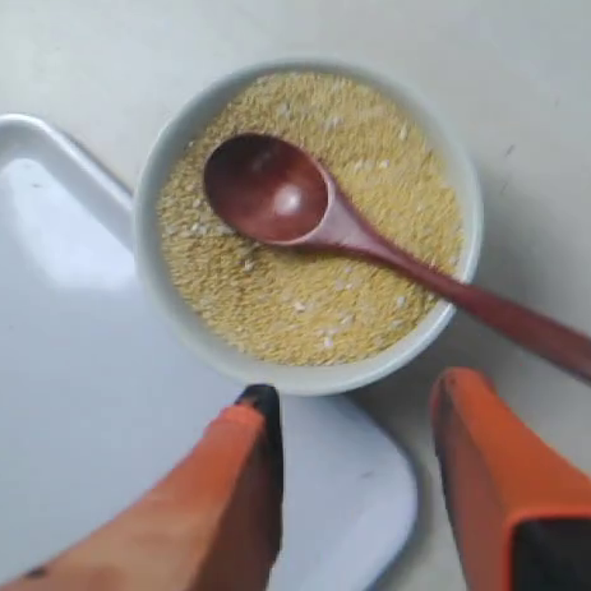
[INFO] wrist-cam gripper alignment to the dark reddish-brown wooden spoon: 1.2 inches left, 0.7 inches up
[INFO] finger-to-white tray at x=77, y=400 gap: 8.0 inches
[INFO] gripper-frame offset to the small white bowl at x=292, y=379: 0.9 inches left, 1.6 inches down, 3.5 inches forward
